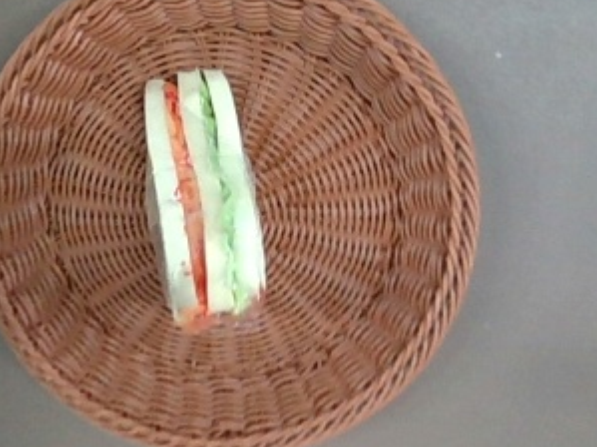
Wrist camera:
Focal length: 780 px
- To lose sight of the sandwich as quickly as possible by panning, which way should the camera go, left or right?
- Right.
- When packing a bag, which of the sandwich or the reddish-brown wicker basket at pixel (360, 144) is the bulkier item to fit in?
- The reddish-brown wicker basket.
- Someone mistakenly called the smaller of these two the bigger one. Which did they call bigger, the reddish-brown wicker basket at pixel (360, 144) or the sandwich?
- The sandwich.
